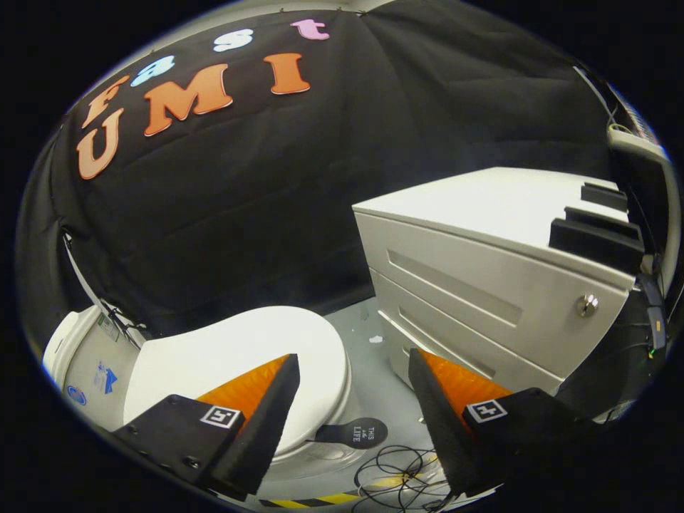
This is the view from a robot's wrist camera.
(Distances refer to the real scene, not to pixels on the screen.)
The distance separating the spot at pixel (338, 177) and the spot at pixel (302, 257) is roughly 16.5 inches.
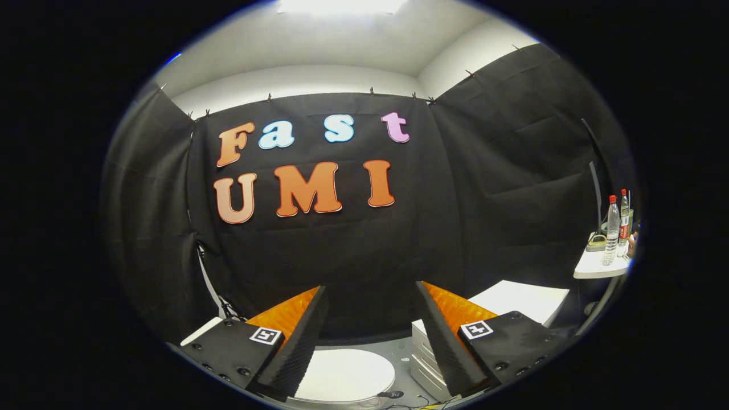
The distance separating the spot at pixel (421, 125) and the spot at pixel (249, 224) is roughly 57.1 inches.
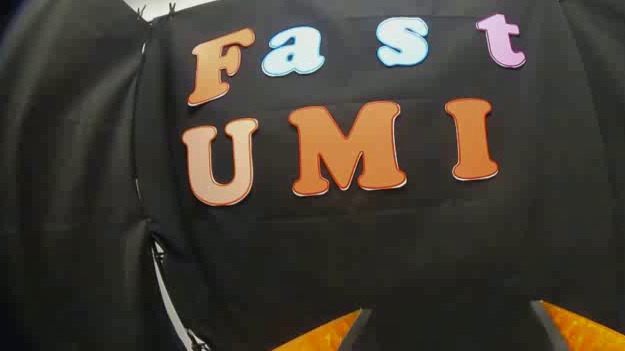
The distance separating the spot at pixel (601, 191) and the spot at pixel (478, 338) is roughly 31.5 inches.
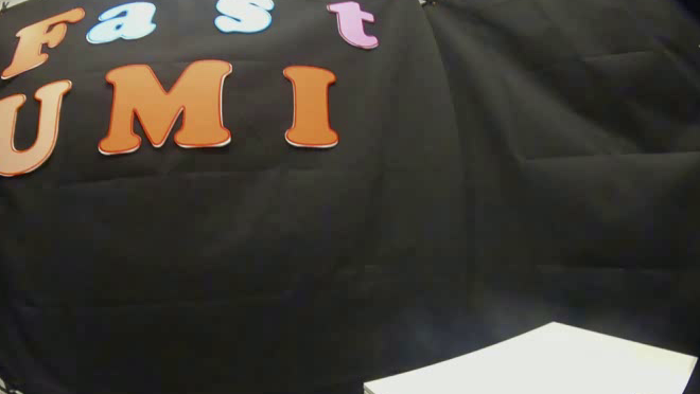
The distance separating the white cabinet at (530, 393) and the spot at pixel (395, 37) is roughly 54.3 inches.
